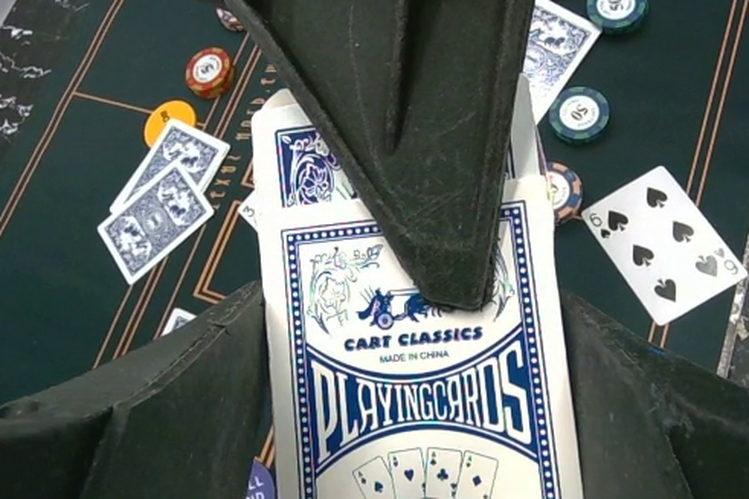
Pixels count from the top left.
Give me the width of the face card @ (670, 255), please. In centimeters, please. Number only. 6.2
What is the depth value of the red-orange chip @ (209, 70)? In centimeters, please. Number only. 49.2
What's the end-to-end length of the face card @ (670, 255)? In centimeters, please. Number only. 8.8
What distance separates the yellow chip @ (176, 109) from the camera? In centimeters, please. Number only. 49.9
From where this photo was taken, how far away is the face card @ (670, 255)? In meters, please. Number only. 0.376
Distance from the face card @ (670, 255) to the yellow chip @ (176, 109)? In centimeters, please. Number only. 40.1
